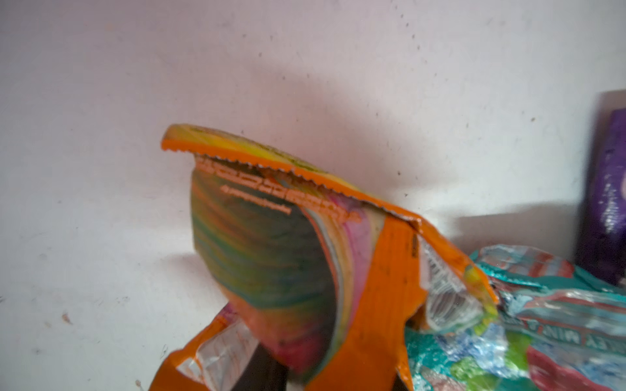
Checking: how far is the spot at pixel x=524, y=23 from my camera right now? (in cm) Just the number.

9.2

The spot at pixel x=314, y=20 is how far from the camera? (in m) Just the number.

0.089

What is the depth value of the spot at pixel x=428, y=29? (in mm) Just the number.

91

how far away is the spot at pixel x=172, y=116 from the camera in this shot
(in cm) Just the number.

9.7

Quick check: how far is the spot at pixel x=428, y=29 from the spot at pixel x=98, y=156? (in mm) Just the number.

155

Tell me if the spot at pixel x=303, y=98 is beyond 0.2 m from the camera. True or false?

False

